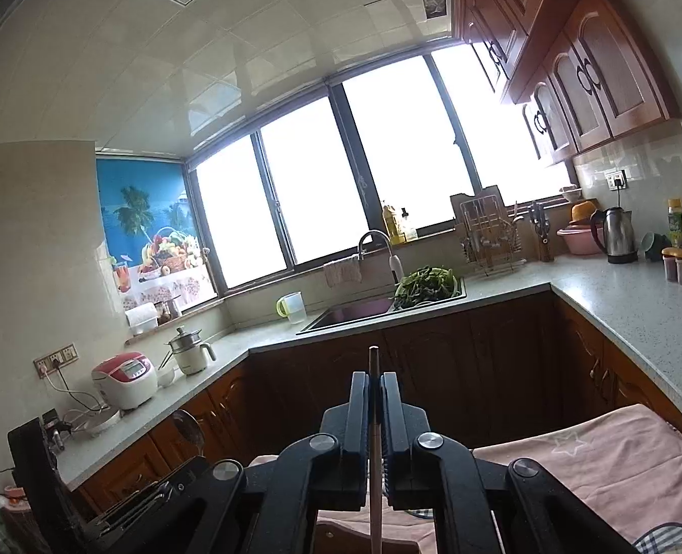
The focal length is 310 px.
- Tell me how far into the scene the spot at pixel <161, 153> sits, measured from the camera. I need it in centimetres. A rough figure will do.
- 203 cm
- Who's farther from the camera here, the spot at pixel <337, 452> or the spot at pixel <471, 332>?
- the spot at pixel <471, 332>
- What's the 3D distance the spot at pixel <542, 459> to the spot at pixel <278, 186> (centimetres)? A rough figure will do.
- 215 cm
- Tell me which of the spot at pixel <542, 459> and the spot at pixel <278, 186> is more distant from the lens.
- the spot at pixel <278, 186>
- camera to the spot at pixel <254, 415> distance pls
I need it in centimetres. A rough figure will do.
- 140 cm
- Tell me the distance between the spot at pixel <161, 153> and the spot at pixel <337, 452>. I need it in centimetres. A rough figure will do.
- 263 cm
- How far does the spot at pixel <453, 326> lie from the point of view of this shot (centimetres)? A rough figure will do.
- 115 cm
- Between the spot at pixel <254, 415> and the spot at pixel <453, 326>, what's the distance (centimetres)? A rough figure will do.
- 104 cm
